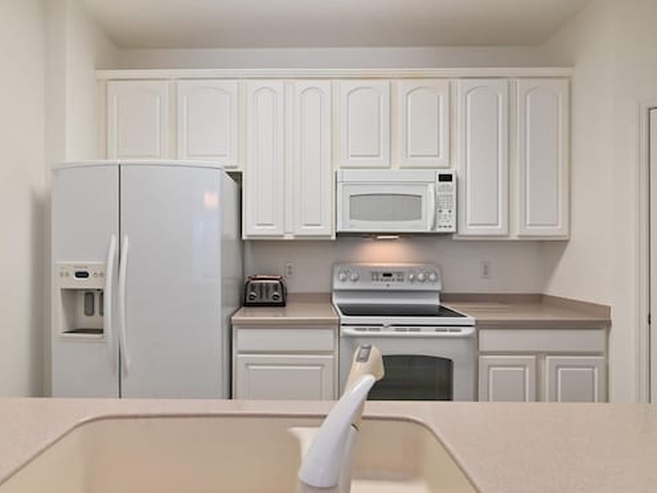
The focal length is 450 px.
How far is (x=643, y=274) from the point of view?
2.41 meters

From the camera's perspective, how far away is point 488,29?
3.07 meters

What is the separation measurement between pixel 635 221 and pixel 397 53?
1.84 meters

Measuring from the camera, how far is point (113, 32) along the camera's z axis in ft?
9.68

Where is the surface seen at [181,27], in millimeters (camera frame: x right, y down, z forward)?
(-950, -1414, 2912)

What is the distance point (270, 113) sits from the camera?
112 inches

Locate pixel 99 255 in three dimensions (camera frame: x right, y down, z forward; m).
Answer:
(-1.15, 0.05, 2.21)

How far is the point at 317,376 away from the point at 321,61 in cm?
217

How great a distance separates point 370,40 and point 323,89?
1.94ft

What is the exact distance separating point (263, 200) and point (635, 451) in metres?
2.33

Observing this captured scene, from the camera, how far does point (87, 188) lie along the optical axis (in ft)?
7.29

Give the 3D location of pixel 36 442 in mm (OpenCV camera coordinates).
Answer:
(-527, 353, 774)

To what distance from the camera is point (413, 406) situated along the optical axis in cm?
105

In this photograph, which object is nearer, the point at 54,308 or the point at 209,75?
the point at 54,308

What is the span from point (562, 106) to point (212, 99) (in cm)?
217

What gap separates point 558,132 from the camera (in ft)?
9.57

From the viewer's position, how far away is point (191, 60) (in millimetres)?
3218

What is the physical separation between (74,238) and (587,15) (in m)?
3.13

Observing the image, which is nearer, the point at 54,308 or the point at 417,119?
the point at 54,308

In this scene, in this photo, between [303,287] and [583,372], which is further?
[303,287]

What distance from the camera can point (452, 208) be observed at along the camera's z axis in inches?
112
